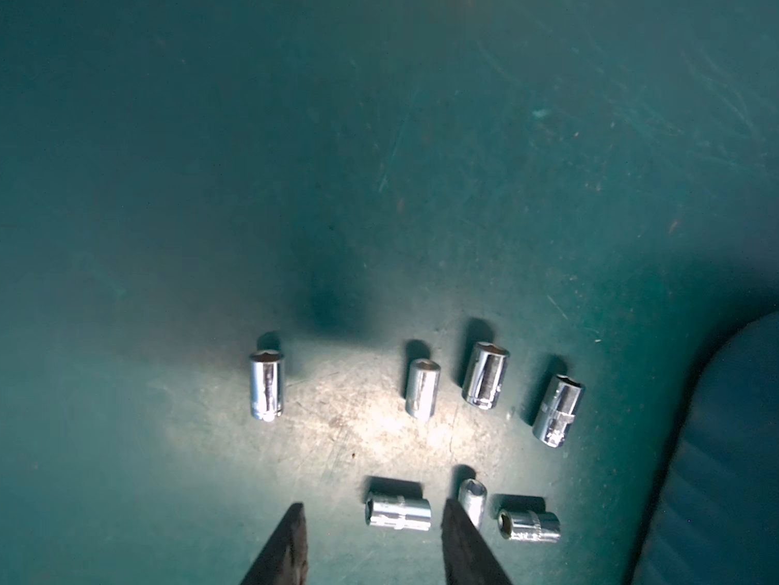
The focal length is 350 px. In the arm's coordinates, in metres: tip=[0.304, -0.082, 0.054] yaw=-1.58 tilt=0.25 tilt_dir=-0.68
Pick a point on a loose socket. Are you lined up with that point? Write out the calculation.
Loose socket: pixel (398, 512)
Going straight down, the gripper lands at: (359, 405)
Error right in the image ≈ 0.014 m
Error up in the image ≈ -0.044 m
Image right, in the arm's axes = (cos(yaw), sin(yaw)) = (cos(-1.58), sin(-1.58)) = (-0.009, -1.000)
Image up, in the arm's axes = (-sin(yaw), cos(yaw)) = (1.000, -0.009)
Move = error right * image right + error up * image up = 0.014 * (-0.009, -1.000) + (-0.044) * (1.000, -0.009) = (-0.044, -0.014) m
Target = tip + move = (0.304, -0.082) + (-0.044, -0.014) = (0.260, -0.096) m
Length of the move = sqrt((-0.044)^2 + (-0.014)^2) = 0.046 m
Lined up (within 0.02 m)? 0.046 >= 0.02, so no
